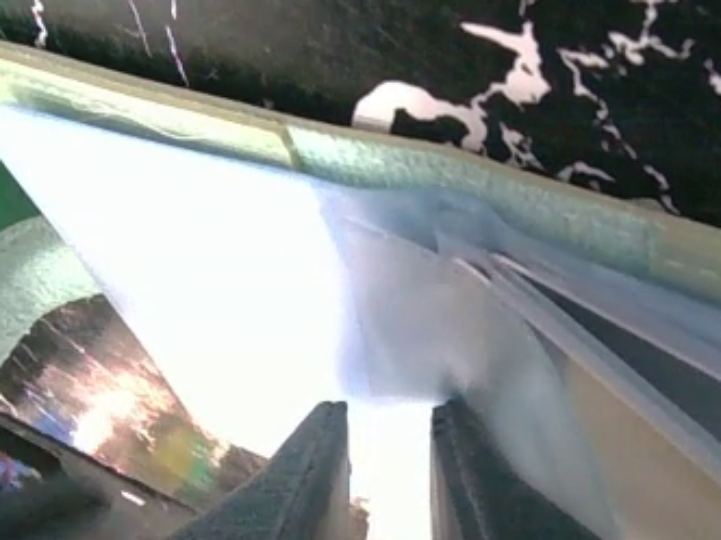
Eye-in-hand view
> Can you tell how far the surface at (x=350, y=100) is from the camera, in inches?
4.2 inches
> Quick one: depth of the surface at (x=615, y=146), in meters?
0.091 meters
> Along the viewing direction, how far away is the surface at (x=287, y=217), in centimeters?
12.8 centimeters
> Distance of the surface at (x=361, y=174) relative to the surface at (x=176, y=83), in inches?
1.1 inches
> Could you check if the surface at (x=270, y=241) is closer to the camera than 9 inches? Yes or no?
yes
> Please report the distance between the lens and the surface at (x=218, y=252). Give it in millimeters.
145 millimeters
